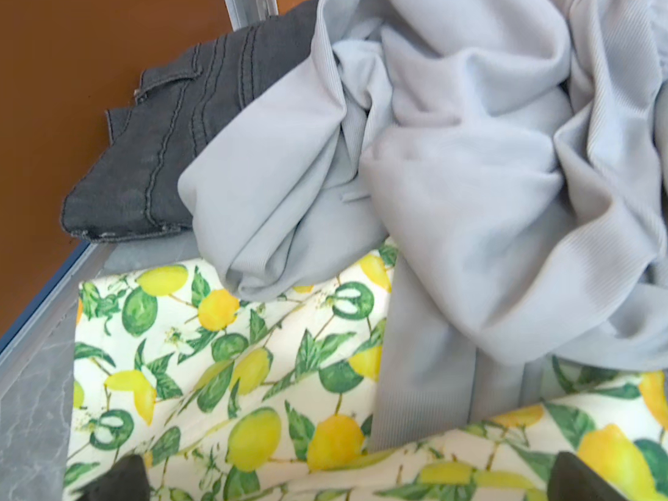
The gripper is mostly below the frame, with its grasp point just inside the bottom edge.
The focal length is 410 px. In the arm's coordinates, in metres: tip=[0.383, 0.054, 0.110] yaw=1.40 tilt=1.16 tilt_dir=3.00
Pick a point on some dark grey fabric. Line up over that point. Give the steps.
Dark grey fabric: pixel (191, 95)
Going straight down, the gripper lands at: (351, 496)
Offset right in the picture: about -0.111 m
Offset up in the picture: about 0.237 m
Picture right, in the arm's axes = (cos(yaw), sin(yaw)) = (cos(1.40), sin(1.40)) = (0.170, 0.985)
Picture up, in the arm's axes = (-sin(yaw), cos(yaw)) = (-0.985, 0.170)
Move = offset right * picture right + offset up * picture up = -0.111 * (0.170, 0.985) + 0.237 * (-0.985, 0.170) = (-0.252, -0.069) m
Target = tip + move = (0.383, 0.054) + (-0.252, -0.069) = (0.131, -0.015) m
Distance to move = sqrt((-0.252)^2 + (-0.069)^2) = 0.261 m
Lined up already (within 0.02 m)? 0.261 >= 0.02, so no
